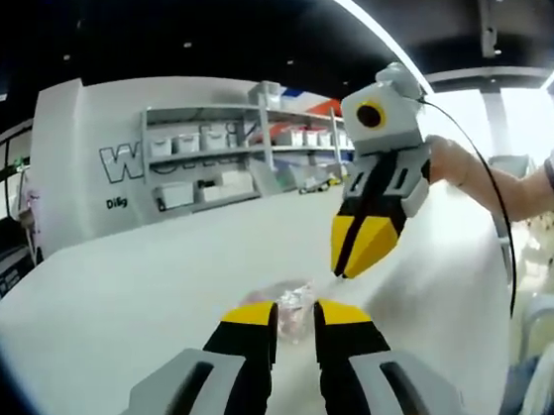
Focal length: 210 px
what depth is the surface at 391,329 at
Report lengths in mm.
around 136 millimeters

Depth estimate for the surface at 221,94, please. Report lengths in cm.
around 322 centimeters

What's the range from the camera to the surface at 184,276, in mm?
around 313 millimeters

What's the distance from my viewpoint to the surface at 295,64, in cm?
around 331 centimeters

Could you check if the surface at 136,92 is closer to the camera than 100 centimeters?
nope

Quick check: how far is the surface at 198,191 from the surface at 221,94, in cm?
around 184 centimeters

